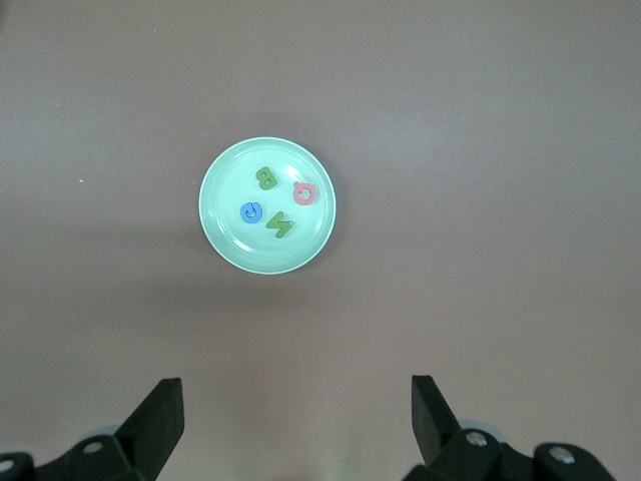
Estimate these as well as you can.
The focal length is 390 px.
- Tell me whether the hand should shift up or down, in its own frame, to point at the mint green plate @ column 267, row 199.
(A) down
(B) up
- B
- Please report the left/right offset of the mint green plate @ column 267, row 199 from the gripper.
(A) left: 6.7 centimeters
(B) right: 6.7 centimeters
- A
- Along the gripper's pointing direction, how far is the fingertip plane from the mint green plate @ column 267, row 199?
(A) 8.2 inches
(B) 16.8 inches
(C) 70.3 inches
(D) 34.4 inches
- B
